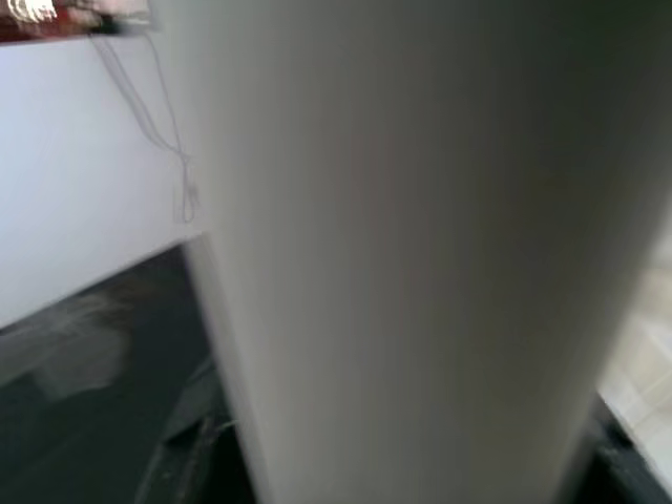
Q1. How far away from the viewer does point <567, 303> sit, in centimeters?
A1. 5.3 cm

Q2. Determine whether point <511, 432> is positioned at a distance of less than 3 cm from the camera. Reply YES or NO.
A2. NO

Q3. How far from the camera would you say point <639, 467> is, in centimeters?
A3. 6.2 cm

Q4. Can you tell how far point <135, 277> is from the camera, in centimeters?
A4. 42.5 cm

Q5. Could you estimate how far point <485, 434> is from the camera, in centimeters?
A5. 6.2 cm

